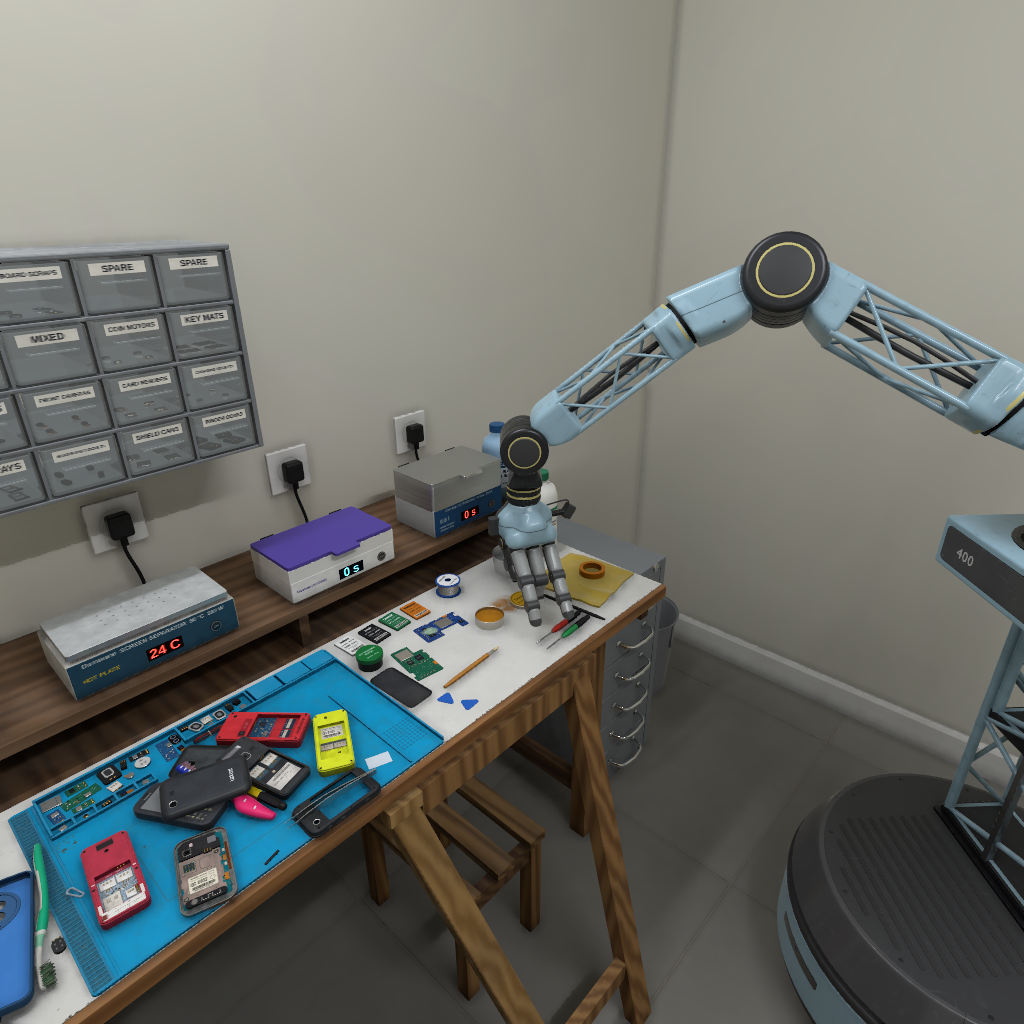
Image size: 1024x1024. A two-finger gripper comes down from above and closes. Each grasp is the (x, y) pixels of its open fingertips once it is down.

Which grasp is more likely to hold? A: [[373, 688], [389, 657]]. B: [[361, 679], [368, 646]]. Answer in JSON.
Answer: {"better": "B", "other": "slips"}

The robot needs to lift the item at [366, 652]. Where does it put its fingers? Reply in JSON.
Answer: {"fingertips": [[350, 665], [389, 659]]}

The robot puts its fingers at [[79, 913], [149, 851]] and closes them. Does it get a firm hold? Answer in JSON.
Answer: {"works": true}

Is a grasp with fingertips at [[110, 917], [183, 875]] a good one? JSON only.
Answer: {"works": false, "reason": "finger_hits_object"}

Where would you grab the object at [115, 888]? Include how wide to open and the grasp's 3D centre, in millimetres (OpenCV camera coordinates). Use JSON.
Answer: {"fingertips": [[77, 900], [151, 860]], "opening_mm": 74, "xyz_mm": [-439, 408, 744]}

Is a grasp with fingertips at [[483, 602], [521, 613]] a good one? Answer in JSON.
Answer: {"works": false, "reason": "misses"}

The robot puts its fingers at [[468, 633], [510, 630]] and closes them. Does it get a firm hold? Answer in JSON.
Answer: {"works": false, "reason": "slips"}

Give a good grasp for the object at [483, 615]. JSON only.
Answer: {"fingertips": [[468, 620], [509, 619]]}

